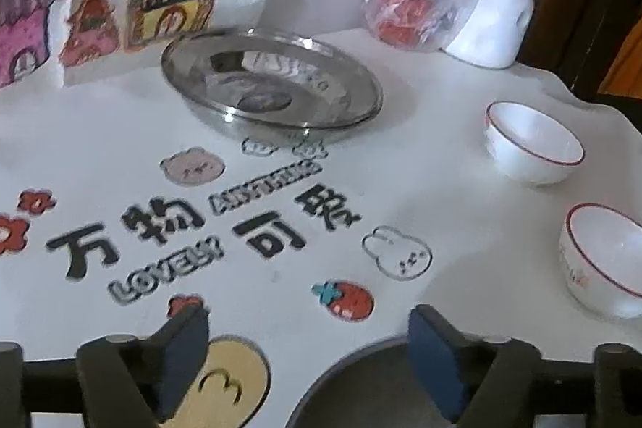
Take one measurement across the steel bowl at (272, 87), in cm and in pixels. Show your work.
True size ≈ 15.5 cm
Opposite edges: (162, 68), (381, 106)
Apparent size = √((381 - 162)² + (106 - 68)²) = 222 px
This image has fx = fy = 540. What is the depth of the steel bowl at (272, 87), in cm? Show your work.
Distance = focal length · true size / apparent size = 540 · 15.5 / 222 = 37.7 cm
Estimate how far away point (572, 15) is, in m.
0.75
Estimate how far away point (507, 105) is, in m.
0.43
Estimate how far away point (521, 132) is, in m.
0.43
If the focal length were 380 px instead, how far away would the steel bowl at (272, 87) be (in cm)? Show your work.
Distance = focal length · true size / apparent size = 380 · 15.5 / 222 = 26.5 cm
